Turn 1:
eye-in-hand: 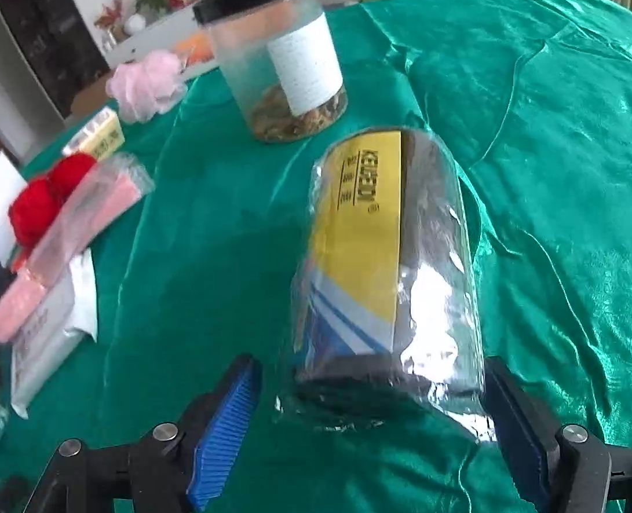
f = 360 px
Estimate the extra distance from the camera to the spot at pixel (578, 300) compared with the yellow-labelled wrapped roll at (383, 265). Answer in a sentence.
The depth offset of the spot at pixel (578, 300) relative to the yellow-labelled wrapped roll at (383, 265) is 1.0 inches.
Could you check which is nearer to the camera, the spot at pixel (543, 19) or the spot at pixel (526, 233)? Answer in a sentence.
Of the spot at pixel (543, 19) and the spot at pixel (526, 233), the one in front from the camera's view is the spot at pixel (526, 233).
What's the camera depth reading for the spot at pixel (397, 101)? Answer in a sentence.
Measured from the camera, the spot at pixel (397, 101) is 9.6 inches away.
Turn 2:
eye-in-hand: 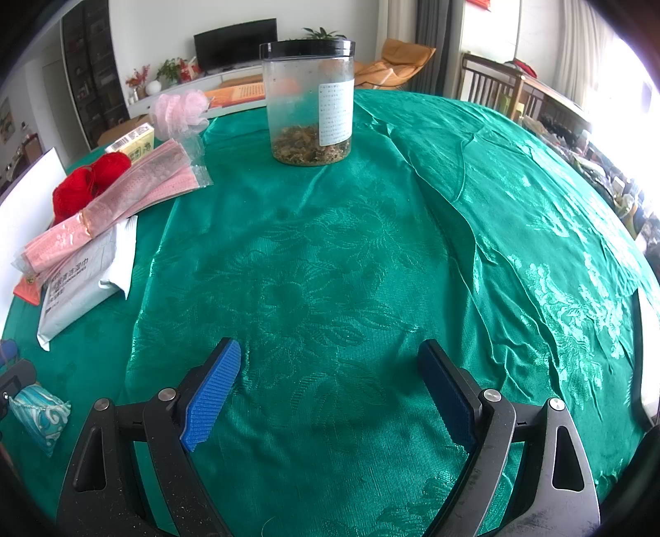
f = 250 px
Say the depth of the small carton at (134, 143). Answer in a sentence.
The small carton at (134, 143) sits 9.0 inches from the camera.
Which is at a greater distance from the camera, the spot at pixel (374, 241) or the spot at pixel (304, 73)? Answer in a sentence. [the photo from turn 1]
For the spot at pixel (374, 241) versus the spot at pixel (304, 73), the deeper object is the spot at pixel (304, 73).
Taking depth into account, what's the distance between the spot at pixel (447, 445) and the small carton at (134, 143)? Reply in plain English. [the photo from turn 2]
Straight-line distance, the spot at pixel (447, 445) to the small carton at (134, 143): 16.5 inches.
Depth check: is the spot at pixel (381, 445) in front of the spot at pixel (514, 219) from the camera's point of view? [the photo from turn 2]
Yes.
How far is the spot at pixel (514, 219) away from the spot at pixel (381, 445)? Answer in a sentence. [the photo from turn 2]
The 3D distance between the spot at pixel (514, 219) and the spot at pixel (381, 445) comes to 8.4 inches.
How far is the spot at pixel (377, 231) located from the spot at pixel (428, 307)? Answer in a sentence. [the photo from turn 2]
distance from the spot at pixel (377, 231) to the spot at pixel (428, 307) is roughly 2.5 inches
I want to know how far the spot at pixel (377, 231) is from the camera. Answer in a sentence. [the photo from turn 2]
The distance from the camera to the spot at pixel (377, 231) comes out to 6.6 inches.
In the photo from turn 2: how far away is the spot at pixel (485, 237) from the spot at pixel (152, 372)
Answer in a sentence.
The Euclidean distance from the spot at pixel (152, 372) to the spot at pixel (485, 237) measures 9.4 inches.
